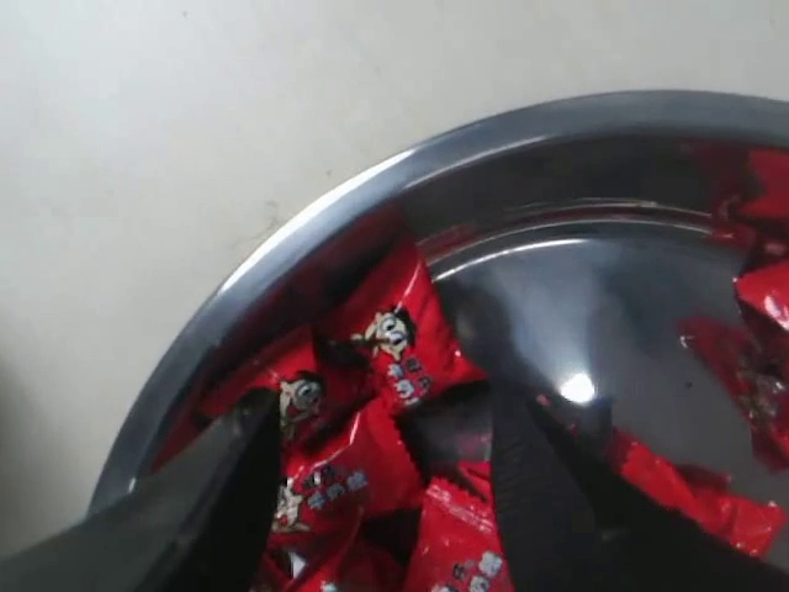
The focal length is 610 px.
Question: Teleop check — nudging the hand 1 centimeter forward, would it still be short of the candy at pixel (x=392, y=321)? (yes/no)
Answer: yes

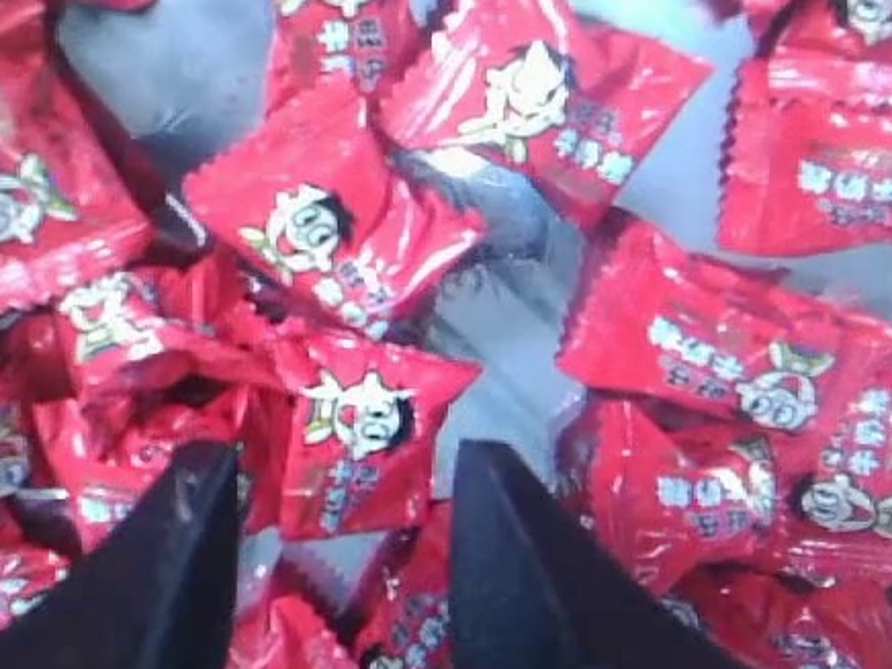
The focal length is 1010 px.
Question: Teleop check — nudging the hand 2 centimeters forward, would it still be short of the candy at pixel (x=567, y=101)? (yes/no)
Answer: yes

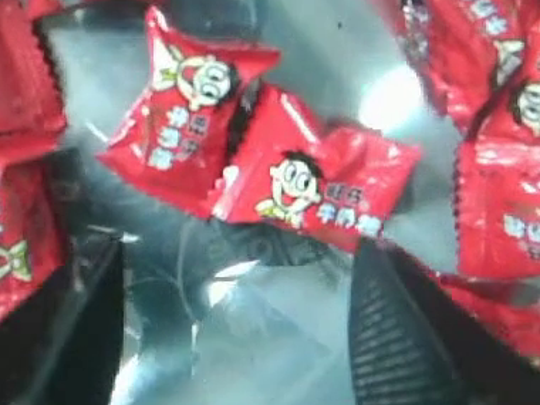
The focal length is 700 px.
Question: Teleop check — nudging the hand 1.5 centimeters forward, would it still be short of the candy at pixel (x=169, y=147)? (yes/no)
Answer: yes

